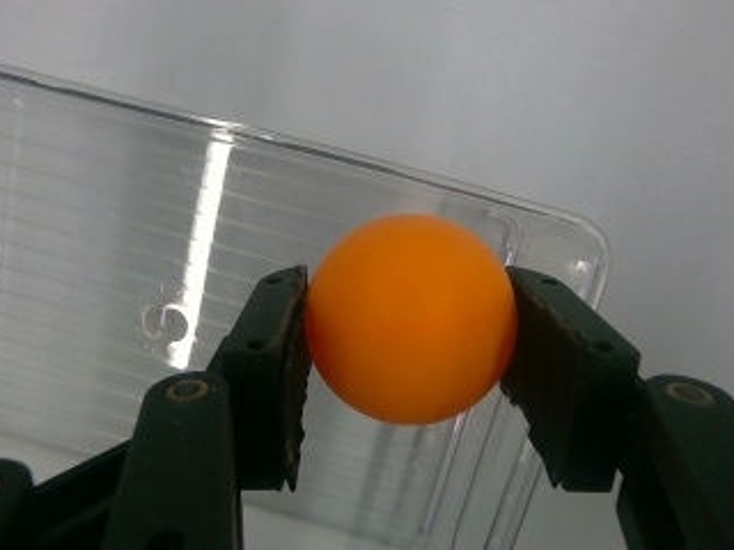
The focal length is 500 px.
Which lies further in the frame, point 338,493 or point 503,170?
point 338,493

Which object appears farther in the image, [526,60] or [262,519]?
[262,519]

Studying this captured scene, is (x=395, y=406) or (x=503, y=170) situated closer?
(x=395, y=406)

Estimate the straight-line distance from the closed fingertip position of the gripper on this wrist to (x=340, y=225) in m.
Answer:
0.087

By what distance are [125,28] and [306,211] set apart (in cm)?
9.8

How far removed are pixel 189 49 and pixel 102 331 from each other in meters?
0.121

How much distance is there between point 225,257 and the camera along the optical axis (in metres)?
0.200

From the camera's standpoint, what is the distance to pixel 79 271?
206 mm

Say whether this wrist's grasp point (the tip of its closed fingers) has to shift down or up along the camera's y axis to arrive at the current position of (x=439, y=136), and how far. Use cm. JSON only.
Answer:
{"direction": "up", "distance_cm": 5.9}

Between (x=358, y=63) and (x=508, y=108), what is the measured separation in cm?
5.7

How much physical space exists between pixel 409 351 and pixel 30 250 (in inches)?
7.80

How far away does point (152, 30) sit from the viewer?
0.612ft

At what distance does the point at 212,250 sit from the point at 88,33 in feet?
0.312

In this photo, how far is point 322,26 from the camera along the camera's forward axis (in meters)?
0.181

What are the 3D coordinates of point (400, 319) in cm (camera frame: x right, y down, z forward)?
(0.5, 0.7, 7.6)

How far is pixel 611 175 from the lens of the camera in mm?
184

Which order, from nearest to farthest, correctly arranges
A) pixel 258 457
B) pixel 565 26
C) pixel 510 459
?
pixel 258 457 → pixel 565 26 → pixel 510 459

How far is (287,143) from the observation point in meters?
0.190

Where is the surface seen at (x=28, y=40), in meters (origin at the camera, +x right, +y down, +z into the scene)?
(-0.132, -0.092, 0.191)

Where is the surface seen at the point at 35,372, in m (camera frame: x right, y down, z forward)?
(-0.147, 0.043, 0.218)

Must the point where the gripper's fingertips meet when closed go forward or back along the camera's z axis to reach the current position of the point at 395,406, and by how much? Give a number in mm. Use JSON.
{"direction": "back", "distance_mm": 35}

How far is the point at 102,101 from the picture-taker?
19.2 cm

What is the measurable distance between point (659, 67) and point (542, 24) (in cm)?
4.4

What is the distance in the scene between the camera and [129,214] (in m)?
0.199

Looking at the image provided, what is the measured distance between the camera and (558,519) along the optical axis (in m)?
0.212

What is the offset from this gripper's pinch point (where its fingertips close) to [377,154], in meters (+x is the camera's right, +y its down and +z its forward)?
(-0.005, -0.053, 0.076)

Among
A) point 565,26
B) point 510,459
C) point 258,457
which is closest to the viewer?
point 258,457
